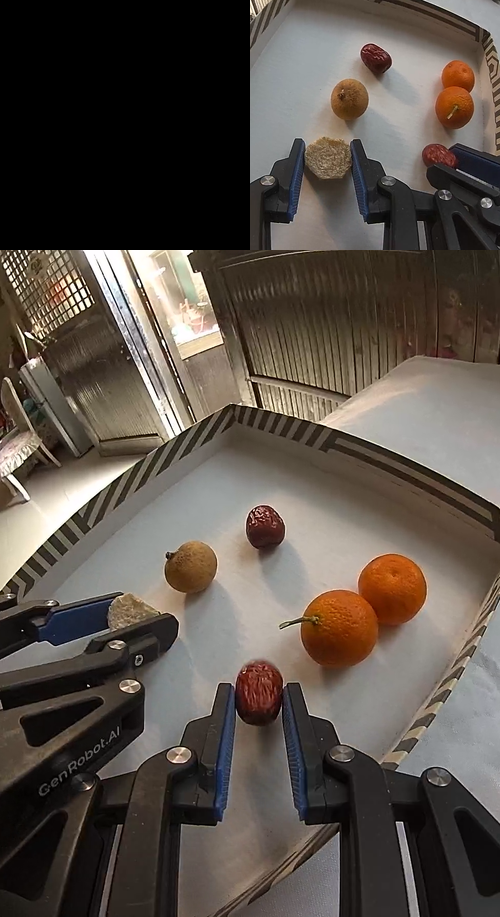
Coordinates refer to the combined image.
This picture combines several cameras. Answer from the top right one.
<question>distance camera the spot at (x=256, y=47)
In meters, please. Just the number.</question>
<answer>0.127</answer>
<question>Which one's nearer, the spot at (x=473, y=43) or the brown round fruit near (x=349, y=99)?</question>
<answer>brown round fruit near (x=349, y=99)</answer>
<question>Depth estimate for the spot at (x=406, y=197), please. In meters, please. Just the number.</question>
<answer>0.077</answer>
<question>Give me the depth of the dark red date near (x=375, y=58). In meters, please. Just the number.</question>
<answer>0.143</answer>
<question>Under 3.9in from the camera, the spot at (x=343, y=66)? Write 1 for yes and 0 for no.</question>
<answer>0</answer>
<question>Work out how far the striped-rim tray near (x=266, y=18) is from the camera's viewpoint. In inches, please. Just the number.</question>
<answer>4.9</answer>
